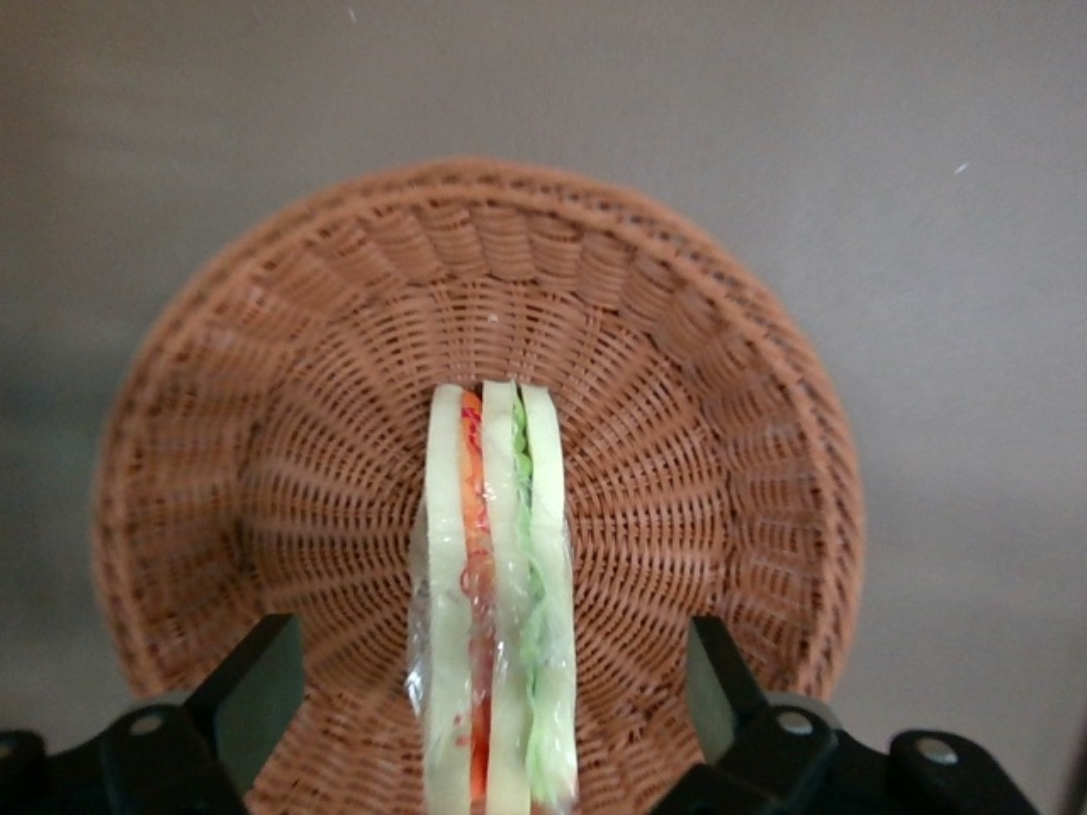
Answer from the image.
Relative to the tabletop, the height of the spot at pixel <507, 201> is 52 millimeters.
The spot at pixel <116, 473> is 52 millimeters above the tabletop.
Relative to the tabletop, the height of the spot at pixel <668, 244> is 54 millimeters.
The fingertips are 136 millimeters off the tabletop.
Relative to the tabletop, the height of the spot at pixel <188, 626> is 34 millimeters.
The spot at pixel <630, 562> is 17 millimeters above the tabletop.
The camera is 291 millimeters above the tabletop.
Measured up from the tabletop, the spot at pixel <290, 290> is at 36 millimeters.
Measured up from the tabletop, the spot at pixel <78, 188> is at 0 millimeters.
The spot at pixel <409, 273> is 16 millimeters above the tabletop.
